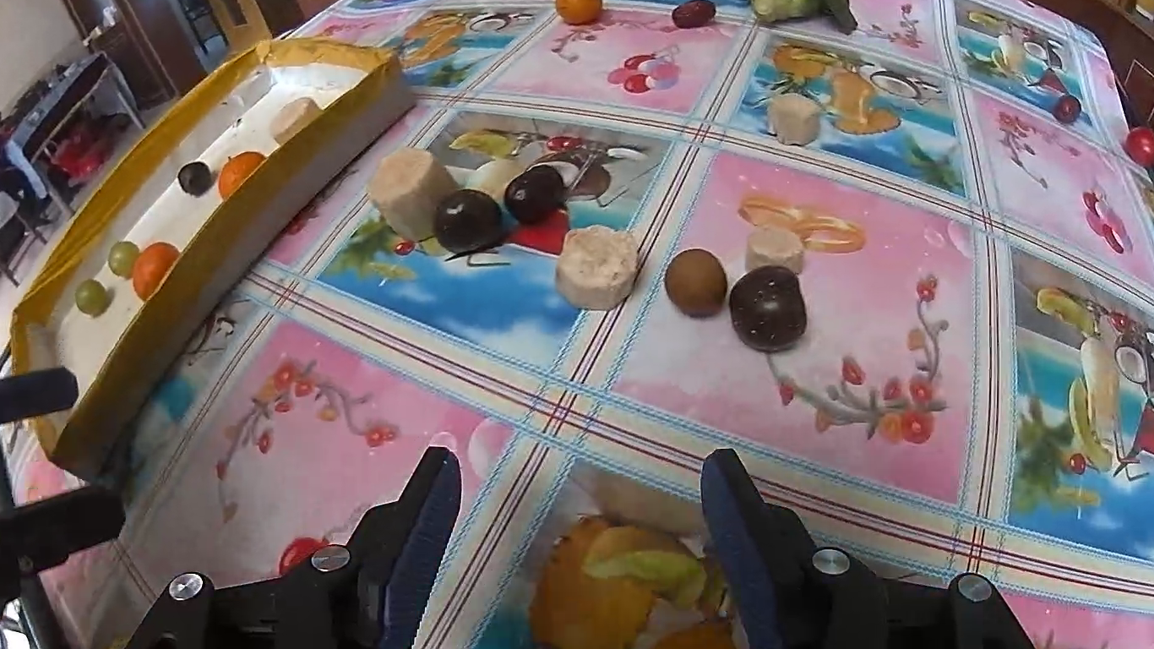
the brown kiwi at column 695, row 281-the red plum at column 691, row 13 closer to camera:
The brown kiwi
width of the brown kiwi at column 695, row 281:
0.8 inches
